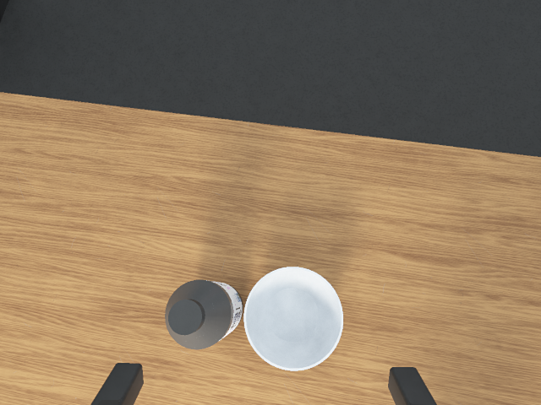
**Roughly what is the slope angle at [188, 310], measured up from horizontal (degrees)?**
~0°.

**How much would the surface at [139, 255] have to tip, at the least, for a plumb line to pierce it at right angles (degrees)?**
~0°.

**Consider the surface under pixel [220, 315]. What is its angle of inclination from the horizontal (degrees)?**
~56°.

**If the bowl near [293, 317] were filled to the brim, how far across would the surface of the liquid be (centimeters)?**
~10.9 cm.

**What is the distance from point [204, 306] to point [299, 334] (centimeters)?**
~16.6 cm.

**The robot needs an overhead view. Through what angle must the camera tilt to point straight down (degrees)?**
~14°.

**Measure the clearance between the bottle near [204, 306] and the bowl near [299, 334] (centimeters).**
~0.7 cm.

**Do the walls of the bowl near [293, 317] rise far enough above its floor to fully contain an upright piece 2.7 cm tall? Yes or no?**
Yes.

